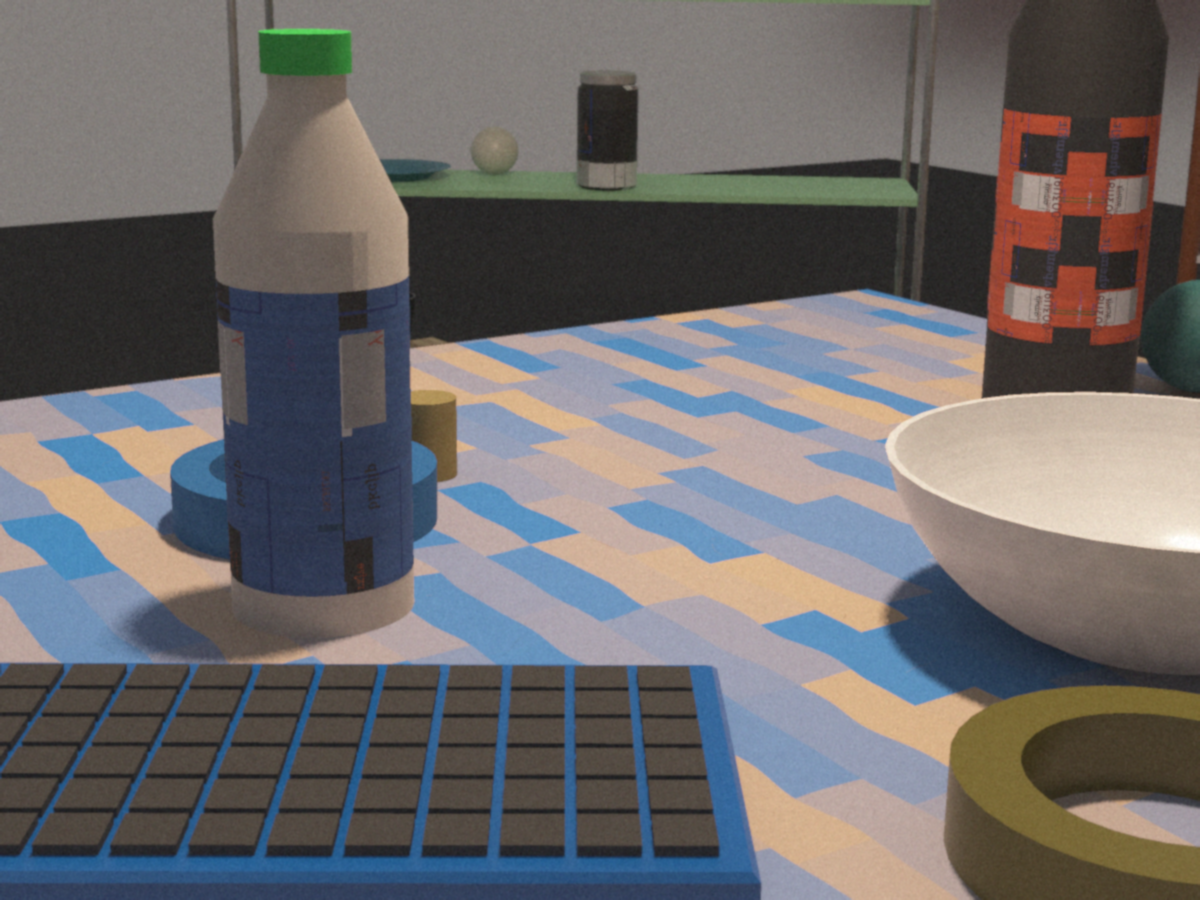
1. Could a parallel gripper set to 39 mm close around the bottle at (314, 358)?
No.
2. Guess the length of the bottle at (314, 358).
201 mm.
